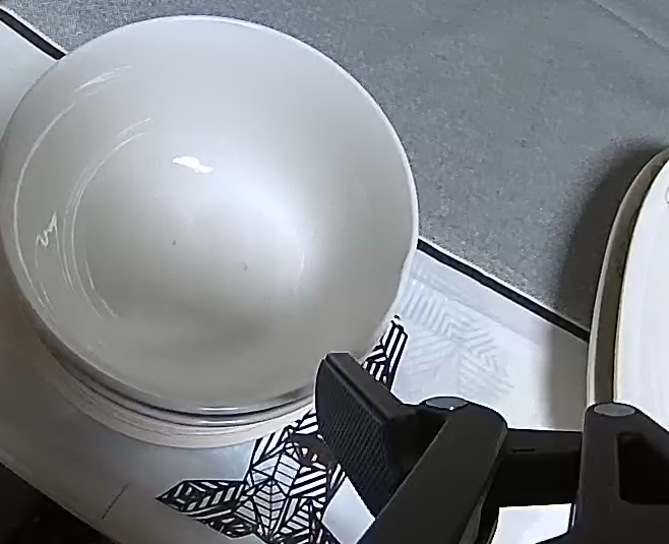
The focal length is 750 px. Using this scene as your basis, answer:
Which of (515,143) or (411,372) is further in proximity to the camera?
(515,143)

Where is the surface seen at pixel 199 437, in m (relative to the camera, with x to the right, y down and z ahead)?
(-0.045, 0.059, 0.261)

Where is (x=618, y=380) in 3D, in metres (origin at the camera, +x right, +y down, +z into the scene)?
(0.113, 0.044, 0.283)

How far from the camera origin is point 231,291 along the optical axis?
0.895 ft

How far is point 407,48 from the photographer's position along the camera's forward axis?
0.361 meters

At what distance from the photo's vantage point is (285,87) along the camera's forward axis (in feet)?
0.773

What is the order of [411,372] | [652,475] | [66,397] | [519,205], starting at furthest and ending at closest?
[519,205] → [411,372] → [66,397] → [652,475]

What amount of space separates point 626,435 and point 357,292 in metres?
0.148

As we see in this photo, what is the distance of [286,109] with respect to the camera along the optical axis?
24.1cm

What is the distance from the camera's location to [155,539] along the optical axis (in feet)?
0.836

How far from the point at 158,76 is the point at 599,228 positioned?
232mm

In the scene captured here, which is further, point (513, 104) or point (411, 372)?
point (513, 104)

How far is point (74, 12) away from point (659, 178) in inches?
10.87

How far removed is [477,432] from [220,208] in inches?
7.64

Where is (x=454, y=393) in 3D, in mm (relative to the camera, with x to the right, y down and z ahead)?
(50, 49, 309)

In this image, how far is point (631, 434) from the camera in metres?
0.092

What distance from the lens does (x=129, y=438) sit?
25.9 centimetres

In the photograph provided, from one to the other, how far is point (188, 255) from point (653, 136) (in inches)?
10.50

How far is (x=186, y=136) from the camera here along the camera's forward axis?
9.97 inches

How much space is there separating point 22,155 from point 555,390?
23.7 centimetres

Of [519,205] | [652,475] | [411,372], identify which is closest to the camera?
[652,475]

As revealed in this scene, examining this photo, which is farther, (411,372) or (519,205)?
(519,205)

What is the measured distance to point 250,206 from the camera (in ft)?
0.896
